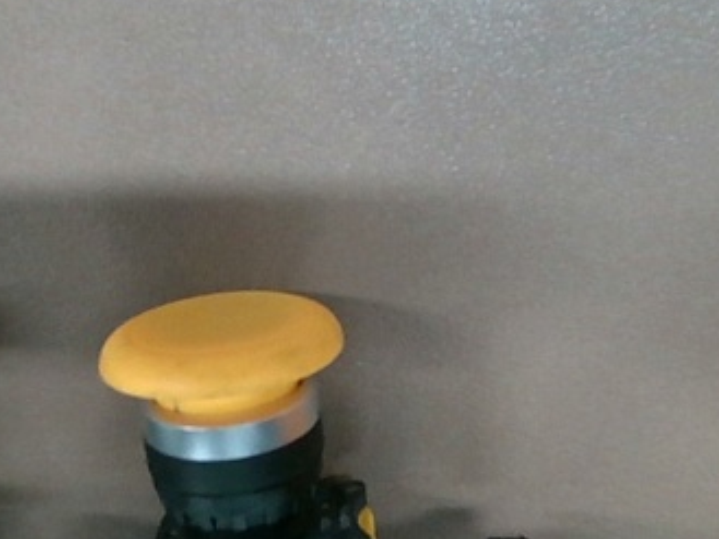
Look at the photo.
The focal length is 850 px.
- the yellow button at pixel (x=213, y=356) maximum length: 3.7 centimeters
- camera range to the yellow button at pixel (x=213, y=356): 12.7 centimeters
